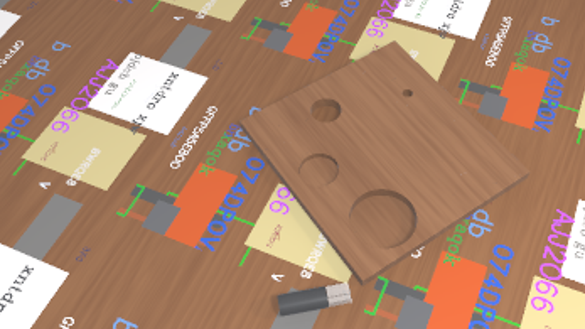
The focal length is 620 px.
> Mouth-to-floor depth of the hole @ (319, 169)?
roughly 0.5 centimeters
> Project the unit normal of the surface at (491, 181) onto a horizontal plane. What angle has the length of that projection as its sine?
roughly 0 deg
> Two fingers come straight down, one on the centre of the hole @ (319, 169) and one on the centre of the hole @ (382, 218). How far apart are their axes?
roughly 6.1 centimeters
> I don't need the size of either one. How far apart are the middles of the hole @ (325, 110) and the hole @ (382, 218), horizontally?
roughly 10.5 centimeters
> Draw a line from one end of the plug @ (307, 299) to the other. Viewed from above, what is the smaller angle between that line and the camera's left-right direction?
roughly 9 deg
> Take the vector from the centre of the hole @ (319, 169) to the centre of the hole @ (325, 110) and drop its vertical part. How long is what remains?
roughly 5.6 centimeters
